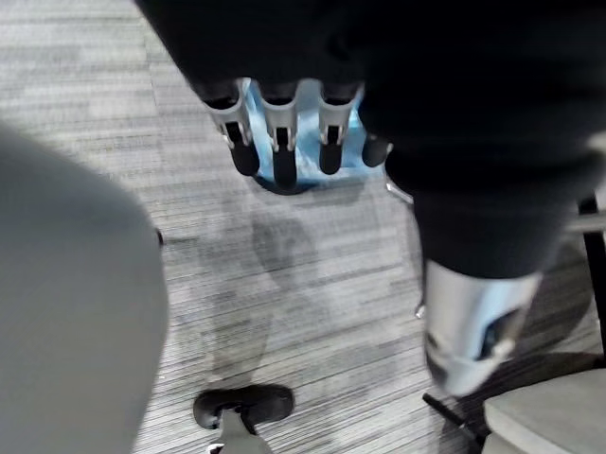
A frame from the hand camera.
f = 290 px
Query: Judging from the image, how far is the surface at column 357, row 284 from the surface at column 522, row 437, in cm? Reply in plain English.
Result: Just about 37.1 cm.
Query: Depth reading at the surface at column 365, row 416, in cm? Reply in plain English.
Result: Approximately 61.9 cm.
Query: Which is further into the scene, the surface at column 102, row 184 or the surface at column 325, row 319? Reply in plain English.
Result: the surface at column 325, row 319
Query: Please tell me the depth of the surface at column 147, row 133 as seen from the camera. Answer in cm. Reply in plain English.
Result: 52.7 cm, roughly.
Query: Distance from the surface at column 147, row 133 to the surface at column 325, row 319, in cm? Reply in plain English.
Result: Roughly 50.0 cm.
